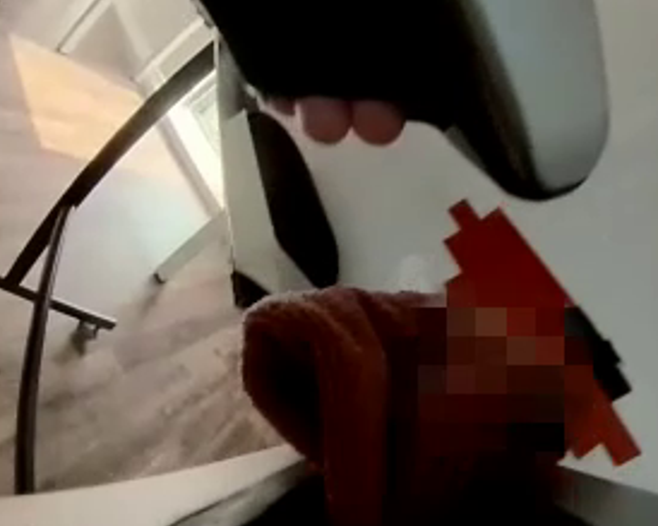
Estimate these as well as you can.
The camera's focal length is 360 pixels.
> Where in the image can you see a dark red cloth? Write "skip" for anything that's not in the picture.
(368,395)
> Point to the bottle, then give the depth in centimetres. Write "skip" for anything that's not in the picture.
skip
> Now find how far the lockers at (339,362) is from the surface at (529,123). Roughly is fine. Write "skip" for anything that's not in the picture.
skip
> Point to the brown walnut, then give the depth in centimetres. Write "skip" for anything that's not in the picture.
skip
